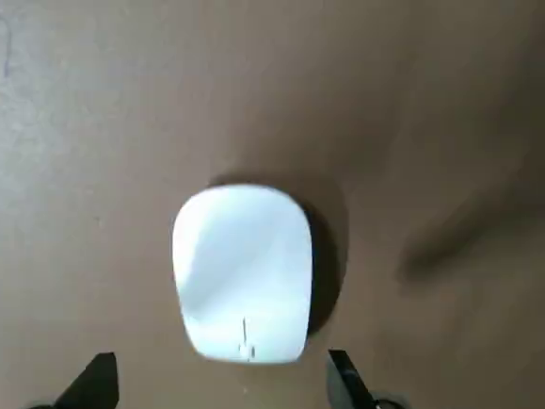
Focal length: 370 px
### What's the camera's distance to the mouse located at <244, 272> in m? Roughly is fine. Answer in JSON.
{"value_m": 0.15}

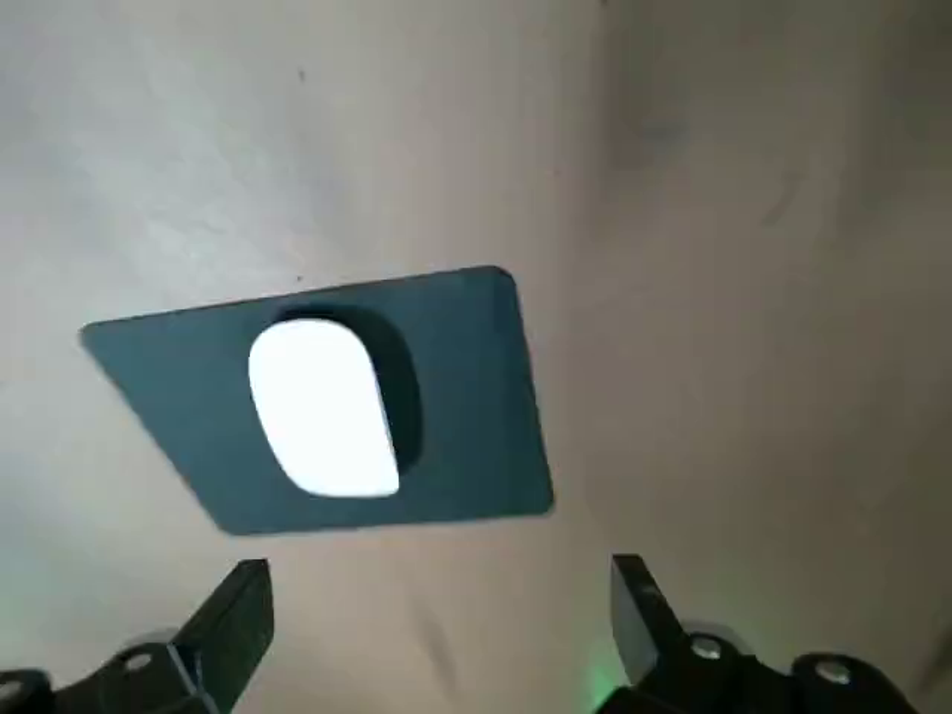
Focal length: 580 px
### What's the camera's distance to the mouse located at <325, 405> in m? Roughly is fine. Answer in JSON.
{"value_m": 0.27}

